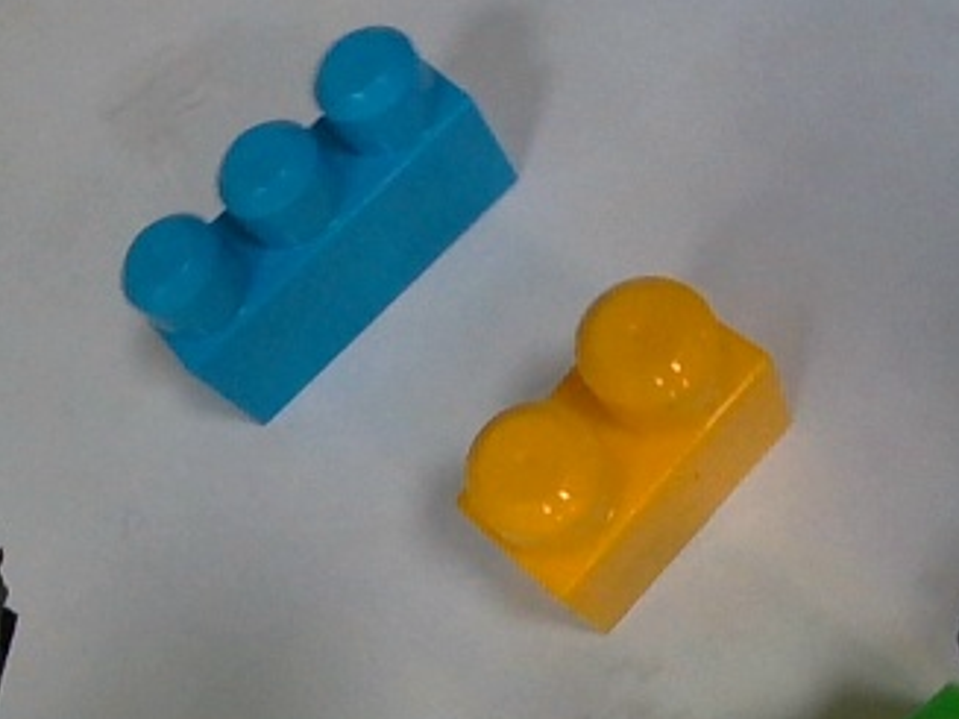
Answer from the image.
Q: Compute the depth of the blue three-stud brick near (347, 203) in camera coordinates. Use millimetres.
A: 293 mm
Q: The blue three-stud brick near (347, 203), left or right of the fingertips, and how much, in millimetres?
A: left by 14 mm
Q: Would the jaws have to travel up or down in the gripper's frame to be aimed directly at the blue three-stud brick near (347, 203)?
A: down
